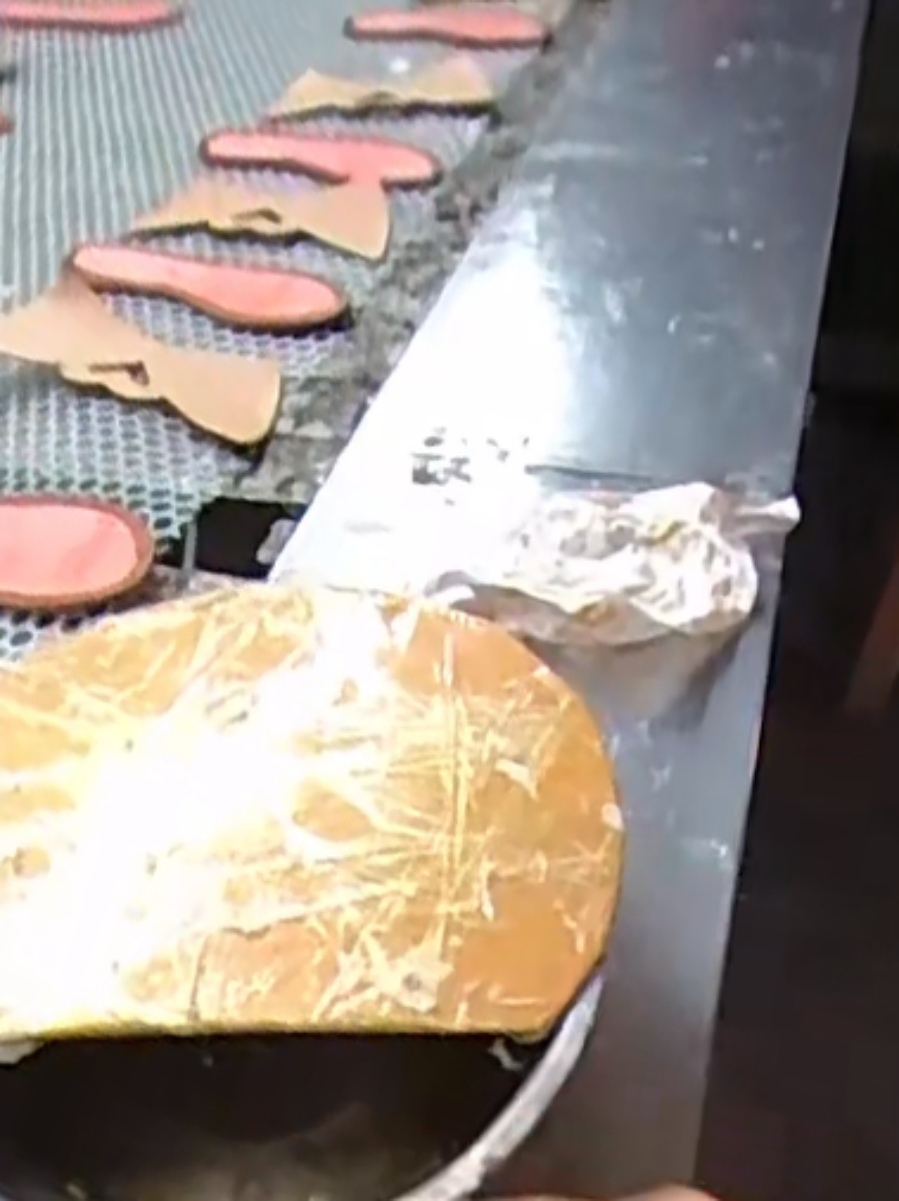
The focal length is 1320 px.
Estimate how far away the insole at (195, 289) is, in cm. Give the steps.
Edge pixels: (73, 269), (347, 310)
Physical span ≈ 20.1 cm
Apparent span = √((347 - 73)² + (310 - 269)²) = 277 px
Distance = focal length · physical span / apparent span = 1320 · 20.1 / 277 = 95.8 cm
